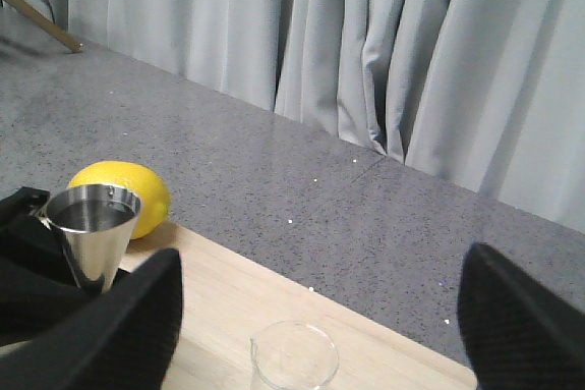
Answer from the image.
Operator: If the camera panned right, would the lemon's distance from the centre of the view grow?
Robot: Yes.
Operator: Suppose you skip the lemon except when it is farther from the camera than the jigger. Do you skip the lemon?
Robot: No.
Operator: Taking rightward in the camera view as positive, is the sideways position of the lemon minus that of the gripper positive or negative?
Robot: Negative.
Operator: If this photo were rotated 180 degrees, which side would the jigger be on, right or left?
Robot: Right.
